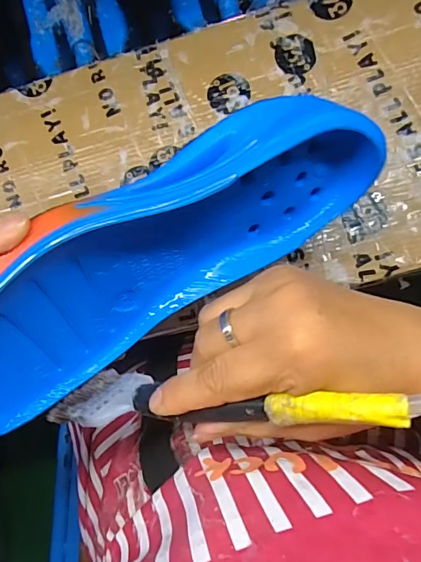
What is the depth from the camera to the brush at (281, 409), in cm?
20.3
